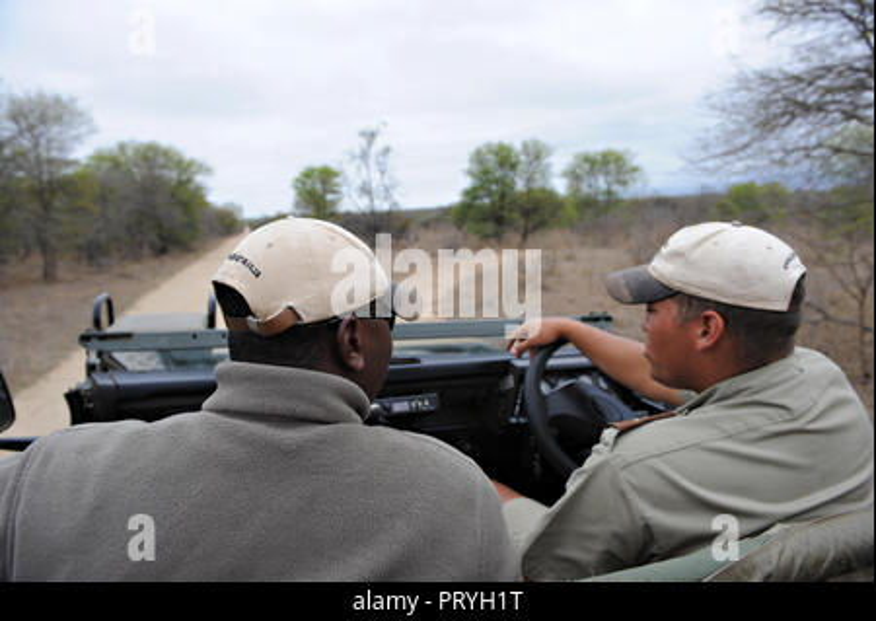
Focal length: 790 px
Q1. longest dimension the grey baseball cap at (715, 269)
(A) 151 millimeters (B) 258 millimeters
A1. B

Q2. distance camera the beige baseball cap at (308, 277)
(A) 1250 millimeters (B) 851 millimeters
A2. B

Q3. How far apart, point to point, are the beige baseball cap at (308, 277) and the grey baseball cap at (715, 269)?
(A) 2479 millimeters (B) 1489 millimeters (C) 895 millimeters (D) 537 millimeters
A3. D

